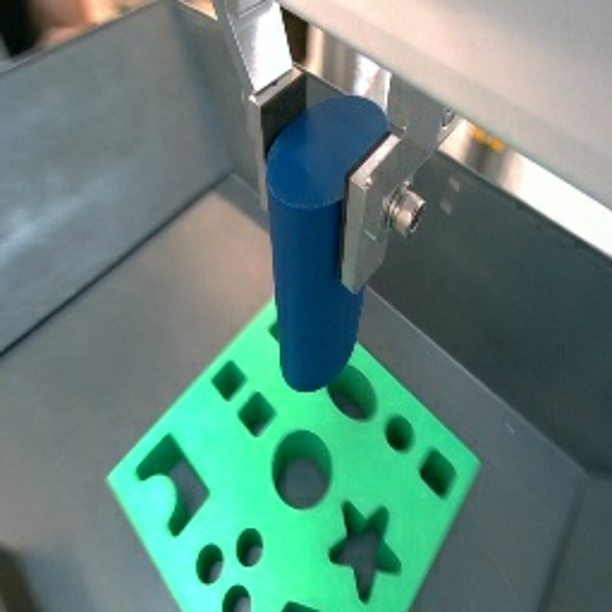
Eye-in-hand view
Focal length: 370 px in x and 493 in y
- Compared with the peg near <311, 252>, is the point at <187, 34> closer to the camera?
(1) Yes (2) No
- (2)
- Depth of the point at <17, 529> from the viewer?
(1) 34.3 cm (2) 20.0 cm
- (1)
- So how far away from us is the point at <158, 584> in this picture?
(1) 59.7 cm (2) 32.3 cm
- (2)
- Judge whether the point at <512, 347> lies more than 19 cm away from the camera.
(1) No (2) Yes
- (2)
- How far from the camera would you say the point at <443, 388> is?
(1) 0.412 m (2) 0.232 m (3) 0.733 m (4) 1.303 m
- (1)
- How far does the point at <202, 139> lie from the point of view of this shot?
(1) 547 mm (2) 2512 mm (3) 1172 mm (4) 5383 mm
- (1)
